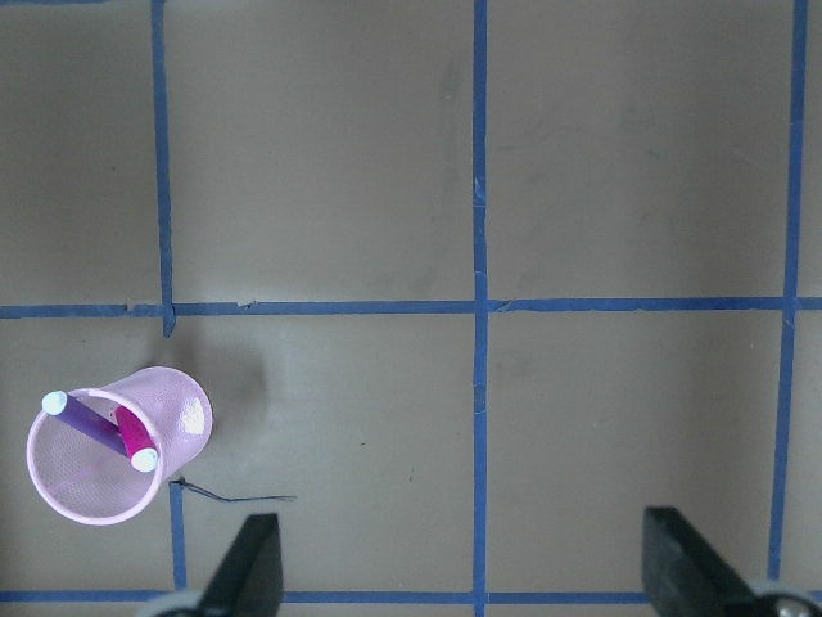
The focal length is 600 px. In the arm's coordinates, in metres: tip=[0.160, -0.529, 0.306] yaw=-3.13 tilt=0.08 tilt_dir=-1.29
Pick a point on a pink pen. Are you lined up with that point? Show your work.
Pink pen: pixel (141, 450)
Where the gripper would land: (439, 369)
Error right in the picture: about -0.191 m
Error up in the picture: about -0.036 m
Picture right, in the arm's axes = (cos(yaw), sin(yaw)) = (cos(-3.13), sin(-3.13)) = (-1.000, -0.012)
Picture up, in the arm's axes = (-sin(yaw), cos(yaw)) = (0.012, -1.000)
Move = error right * picture right + error up * picture up = -0.191 * (-1.000, -0.012) + (-0.036) * (0.012, -1.000) = (0.191, 0.038) m
New position = tip + move = (0.160, -0.529) + (0.191, 0.038) = (0.351, -0.491) m
Length of the move = sqrt(0.191^2 + 0.038^2) = 0.195 m
Lined up (within 0.02 m)? 0.195 >= 0.02, so no
